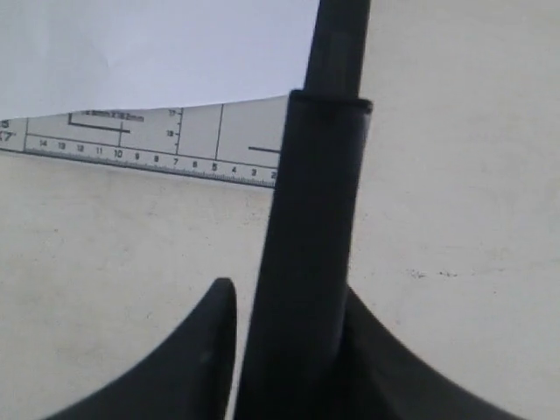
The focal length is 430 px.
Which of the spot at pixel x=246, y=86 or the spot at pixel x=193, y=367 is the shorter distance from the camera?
spot at pixel x=193, y=367

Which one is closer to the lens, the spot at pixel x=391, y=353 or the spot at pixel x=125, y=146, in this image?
spot at pixel x=391, y=353

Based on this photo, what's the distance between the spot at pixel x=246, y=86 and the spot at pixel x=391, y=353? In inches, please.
6

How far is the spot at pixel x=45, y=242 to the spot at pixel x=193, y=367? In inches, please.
9

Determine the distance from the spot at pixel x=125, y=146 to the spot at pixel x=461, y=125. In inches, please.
7

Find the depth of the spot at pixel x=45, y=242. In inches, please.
11

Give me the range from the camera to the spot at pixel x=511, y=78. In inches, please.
9

